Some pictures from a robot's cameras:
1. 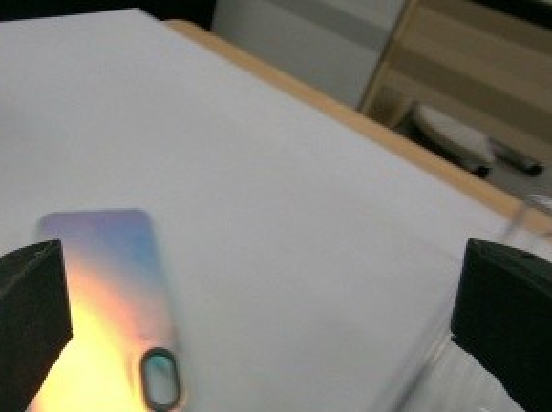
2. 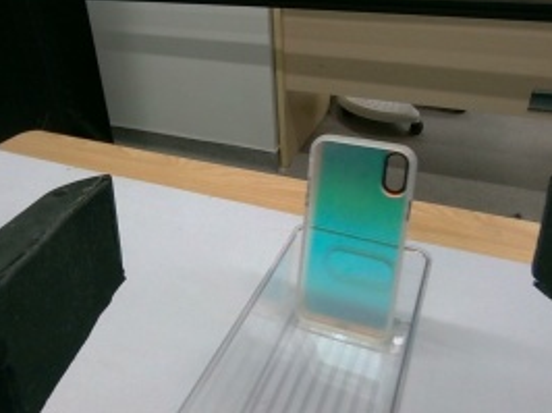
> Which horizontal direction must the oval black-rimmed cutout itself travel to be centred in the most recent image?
Left
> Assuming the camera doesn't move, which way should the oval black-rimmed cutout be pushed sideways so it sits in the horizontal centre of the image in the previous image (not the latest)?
Right
